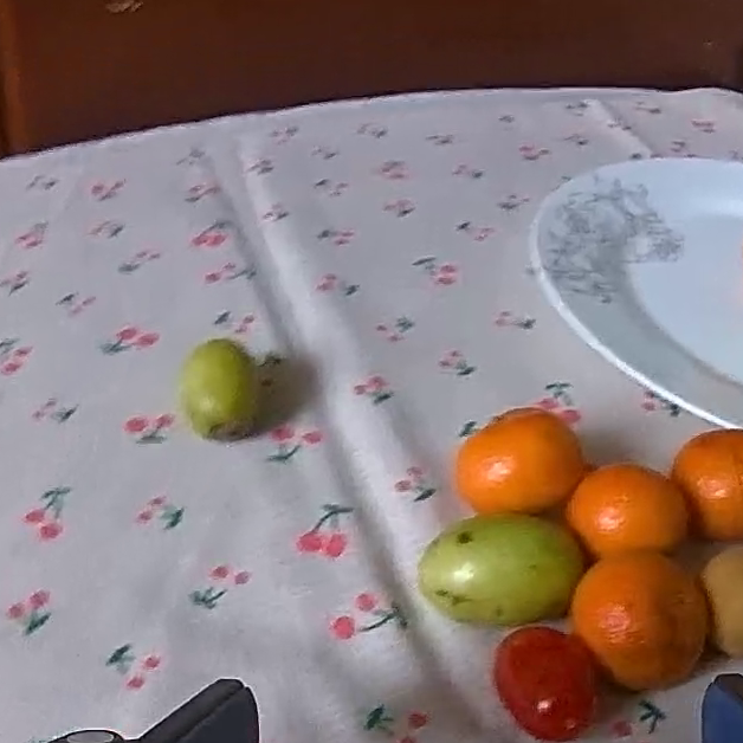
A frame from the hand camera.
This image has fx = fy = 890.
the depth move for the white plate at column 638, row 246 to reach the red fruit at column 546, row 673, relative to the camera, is closer
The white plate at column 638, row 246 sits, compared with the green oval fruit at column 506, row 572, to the right in the photo.
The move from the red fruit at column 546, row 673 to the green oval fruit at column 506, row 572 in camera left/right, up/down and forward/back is 0.8 cm left, 2.0 cm up and 1.6 cm forward.
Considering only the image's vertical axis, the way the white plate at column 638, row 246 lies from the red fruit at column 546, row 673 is up.
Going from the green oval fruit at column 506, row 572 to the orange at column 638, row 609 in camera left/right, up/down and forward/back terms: 2.8 cm right, 0.7 cm down and 1.0 cm back.
